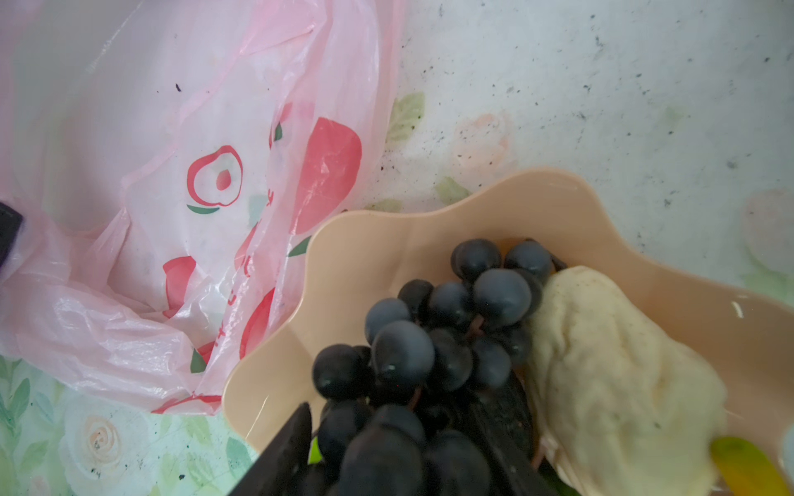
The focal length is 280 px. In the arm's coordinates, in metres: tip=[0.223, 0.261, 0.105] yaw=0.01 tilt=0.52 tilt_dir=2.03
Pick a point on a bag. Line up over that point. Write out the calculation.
Bag: at (194, 122)
Where the gripper would land: (421, 341)
Gap right in the image ~ -0.190 m
Gap up in the image ~ 0.162 m
Image right, in the arm's axes = (cos(yaw), sin(yaw)) = (cos(0.01), sin(0.01)) = (1.000, 0.010)
Image up, in the arm's axes = (-sin(yaw), cos(yaw)) = (-0.010, 1.000)
Move = gap right * image right + gap up * image up = -0.190 * (1.000, 0.010) + 0.162 * (-0.010, 1.000) = (-0.192, 0.160) m
Goal = tip + move = (0.223, 0.261) + (-0.192, 0.160) = (0.031, 0.421) m
Distance to move = sqrt((-0.192)**2 + 0.160**2) = 0.250 m
Lined up before moving (within 0.02 m)? 0.250 >= 0.02, so no
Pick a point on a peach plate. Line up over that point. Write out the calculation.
Peach plate: at (370, 250)
Where the gripper would land: (421, 341)
Gap right in the image ~ -0.020 m
Gap up in the image ~ 0.056 m
Image right, in the arm's axes = (cos(yaw), sin(yaw)) = (cos(0.01), sin(0.01)) = (1.000, 0.010)
Image up, in the arm's axes = (-sin(yaw), cos(yaw)) = (-0.010, 1.000)
Move = gap right * image right + gap up * image up = -0.020 * (1.000, 0.010) + 0.056 * (-0.010, 1.000) = (-0.021, 0.056) m
Goal = tip + move = (0.223, 0.261) + (-0.021, 0.056) = (0.202, 0.317) m
Distance to move = sqrt((-0.021)**2 + 0.056**2) = 0.060 m
Lined up before moving (within 0.02 m)? 0.060 >= 0.02, so no
